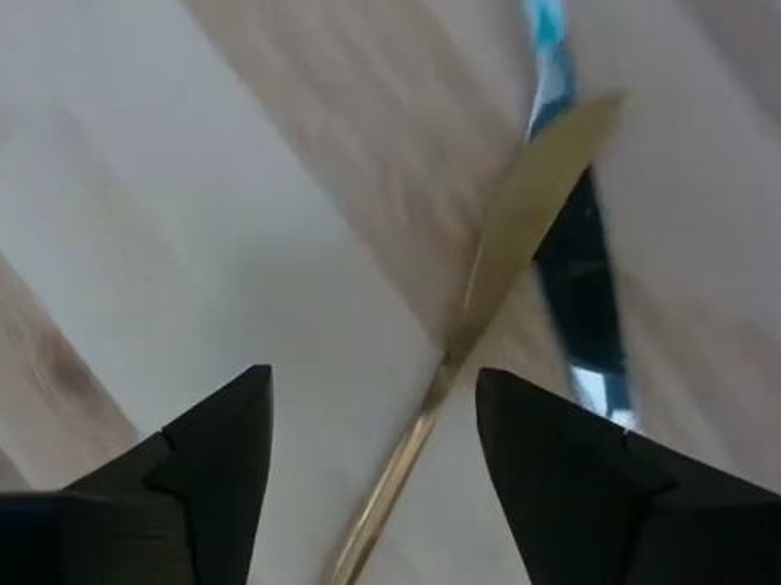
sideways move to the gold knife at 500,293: 3.3 centimeters to the right.
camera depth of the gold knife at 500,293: 13.1 centimeters.
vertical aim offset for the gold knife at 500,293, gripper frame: 1.2 centimeters up.
